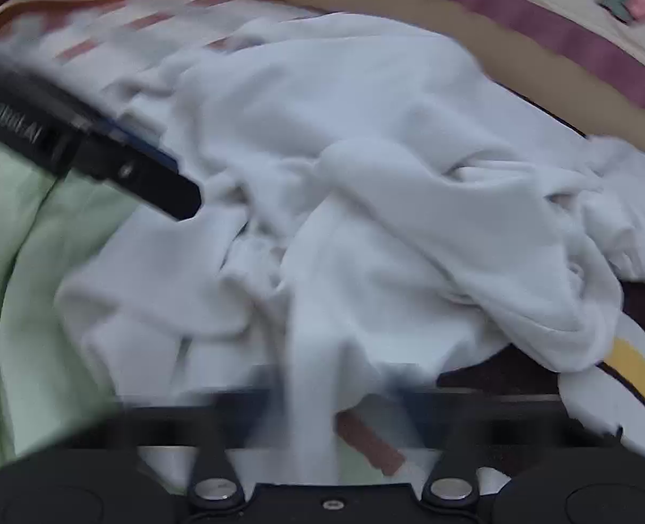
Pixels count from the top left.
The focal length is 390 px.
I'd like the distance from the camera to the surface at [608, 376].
It's about 21.2cm away.
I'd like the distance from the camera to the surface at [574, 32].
It's about 32.4cm away.
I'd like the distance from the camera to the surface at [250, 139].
It's about 29.5cm away.
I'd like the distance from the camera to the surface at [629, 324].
It's about 23.7cm away.
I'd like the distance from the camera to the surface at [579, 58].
It's about 33.8cm away.
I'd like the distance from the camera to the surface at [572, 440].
It's about 6.8cm away.
